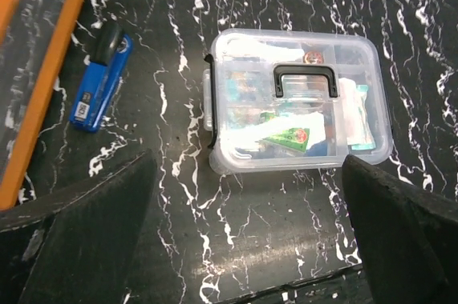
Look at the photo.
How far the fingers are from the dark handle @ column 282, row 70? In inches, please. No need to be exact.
9 inches
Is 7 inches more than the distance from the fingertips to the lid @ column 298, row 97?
No
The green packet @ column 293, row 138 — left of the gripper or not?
No
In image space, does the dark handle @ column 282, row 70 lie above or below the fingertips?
Above
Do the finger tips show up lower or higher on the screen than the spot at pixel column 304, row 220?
Higher
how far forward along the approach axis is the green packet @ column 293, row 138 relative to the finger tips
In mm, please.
134 millimeters
